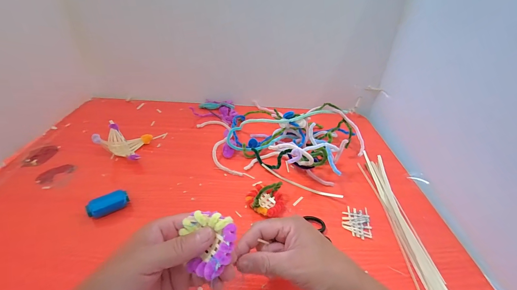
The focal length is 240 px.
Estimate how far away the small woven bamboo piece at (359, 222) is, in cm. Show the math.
Edges: (364, 207), (364, 239)
Actual size ≈ 5.1 cm
Size in the image = 239 - 207 = 32 px
Distance from the camera = focal length × actual size / size in the image = 240 × 5.1 / 32 = 38.2 cm
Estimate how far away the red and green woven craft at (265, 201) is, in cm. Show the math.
Edges: (245, 199), (284, 199)
Actual size ≈ 6.3 cm
Size in the image = 284 - 245 = 39 px
Distance from the camera = focal length × actual size / size in the image = 240 × 6.3 / 39 = 38.8 cm
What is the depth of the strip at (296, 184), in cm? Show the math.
Edges: (261, 165), (342, 197)
Actual size ≈ 15.8 cm
Size in the image = √((342 - 261)² + (197 - 165)²) = 87 px
Distance from the camera = focal length × actual size / size in the image = 240 × 15.8 / 87 = 43.6 cm
